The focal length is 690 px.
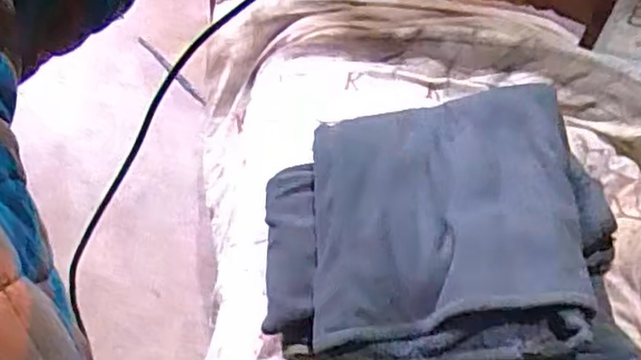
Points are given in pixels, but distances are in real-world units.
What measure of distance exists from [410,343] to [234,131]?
0.563 meters

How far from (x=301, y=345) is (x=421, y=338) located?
0.145 m

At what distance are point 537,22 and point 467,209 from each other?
45.1 centimetres

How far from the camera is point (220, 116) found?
1191mm

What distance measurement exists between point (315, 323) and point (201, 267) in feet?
2.516

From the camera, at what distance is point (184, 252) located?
147.2 cm

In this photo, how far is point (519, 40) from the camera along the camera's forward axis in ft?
3.313

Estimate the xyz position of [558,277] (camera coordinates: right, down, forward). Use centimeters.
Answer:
(22.1, 9.1, 66.2)

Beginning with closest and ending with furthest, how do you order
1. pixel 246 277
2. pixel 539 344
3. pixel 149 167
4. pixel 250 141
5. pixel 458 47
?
1. pixel 539 344
2. pixel 246 277
3. pixel 458 47
4. pixel 250 141
5. pixel 149 167

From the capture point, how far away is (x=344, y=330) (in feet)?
2.348

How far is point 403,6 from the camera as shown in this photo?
1089 mm

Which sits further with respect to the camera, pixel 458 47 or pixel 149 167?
pixel 149 167

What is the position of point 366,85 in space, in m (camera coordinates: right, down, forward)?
(0.068, -0.142, 1.051)

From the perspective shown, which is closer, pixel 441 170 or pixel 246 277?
pixel 441 170

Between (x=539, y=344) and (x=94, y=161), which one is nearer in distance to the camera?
(x=539, y=344)

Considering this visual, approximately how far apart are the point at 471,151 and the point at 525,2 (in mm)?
415

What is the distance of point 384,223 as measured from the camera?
743 mm

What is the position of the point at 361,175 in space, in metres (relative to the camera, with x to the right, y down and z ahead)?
(0.046, -0.005, 0.776)

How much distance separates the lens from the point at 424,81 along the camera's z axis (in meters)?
1.039

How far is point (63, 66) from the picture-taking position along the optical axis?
1.676 metres

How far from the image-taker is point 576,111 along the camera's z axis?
3.159 feet

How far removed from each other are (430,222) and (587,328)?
0.182 m

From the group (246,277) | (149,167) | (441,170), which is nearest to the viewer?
(441,170)
